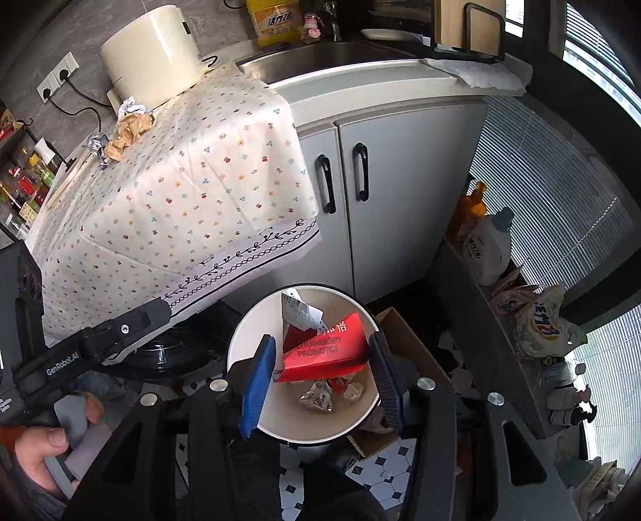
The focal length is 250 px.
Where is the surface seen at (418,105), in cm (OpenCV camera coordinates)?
(15.1, -26.0, 29.1)

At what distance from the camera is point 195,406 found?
0.062 meters

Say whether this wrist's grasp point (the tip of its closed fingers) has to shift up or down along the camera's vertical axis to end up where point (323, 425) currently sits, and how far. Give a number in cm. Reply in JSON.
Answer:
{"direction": "down", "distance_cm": 19.7}

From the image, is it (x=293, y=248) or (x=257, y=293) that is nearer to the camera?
(x=293, y=248)

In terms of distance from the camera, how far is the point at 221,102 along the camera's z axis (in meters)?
0.255

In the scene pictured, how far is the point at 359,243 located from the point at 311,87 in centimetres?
37.5

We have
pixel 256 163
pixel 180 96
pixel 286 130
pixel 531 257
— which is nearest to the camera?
pixel 286 130

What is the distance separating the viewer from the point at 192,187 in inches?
10.19

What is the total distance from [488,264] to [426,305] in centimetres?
44.4

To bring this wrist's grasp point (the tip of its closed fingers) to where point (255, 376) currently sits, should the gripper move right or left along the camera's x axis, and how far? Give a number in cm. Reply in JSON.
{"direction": "left", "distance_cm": 2.5}

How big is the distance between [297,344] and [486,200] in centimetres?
72.8

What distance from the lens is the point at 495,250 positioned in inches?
21.16

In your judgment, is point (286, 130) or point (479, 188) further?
point (479, 188)

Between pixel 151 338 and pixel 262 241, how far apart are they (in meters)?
0.379

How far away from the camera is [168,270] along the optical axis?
0.347 m

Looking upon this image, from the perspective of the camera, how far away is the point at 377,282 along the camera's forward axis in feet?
2.685

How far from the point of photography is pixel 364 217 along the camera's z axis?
493mm

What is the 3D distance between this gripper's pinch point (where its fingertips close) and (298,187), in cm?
23.7

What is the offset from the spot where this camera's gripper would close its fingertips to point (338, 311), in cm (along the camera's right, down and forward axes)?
(2.9, 2.4, 27.2)

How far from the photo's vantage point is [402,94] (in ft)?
0.848

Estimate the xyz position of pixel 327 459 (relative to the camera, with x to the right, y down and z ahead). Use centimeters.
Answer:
(2.8, 74.8, 79.0)

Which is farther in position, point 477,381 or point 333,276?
point 477,381

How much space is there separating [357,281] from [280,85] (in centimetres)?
58.5

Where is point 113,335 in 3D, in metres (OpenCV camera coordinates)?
(-0.120, 0.035, 0.103)

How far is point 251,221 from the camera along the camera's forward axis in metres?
0.342

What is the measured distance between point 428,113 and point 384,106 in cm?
9.1

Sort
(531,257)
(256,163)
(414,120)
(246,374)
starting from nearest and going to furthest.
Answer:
(246,374)
(256,163)
(414,120)
(531,257)
